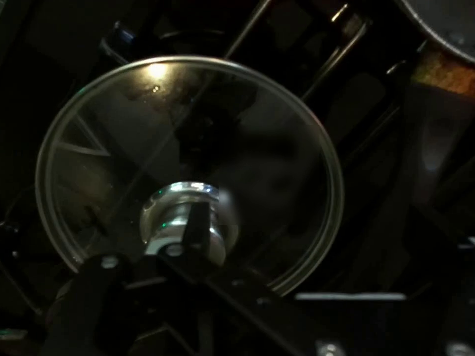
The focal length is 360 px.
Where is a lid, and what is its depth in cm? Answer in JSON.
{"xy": [183, 127], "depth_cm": 22.0}
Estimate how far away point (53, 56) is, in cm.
24.9
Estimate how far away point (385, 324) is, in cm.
8.8
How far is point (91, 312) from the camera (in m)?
0.09
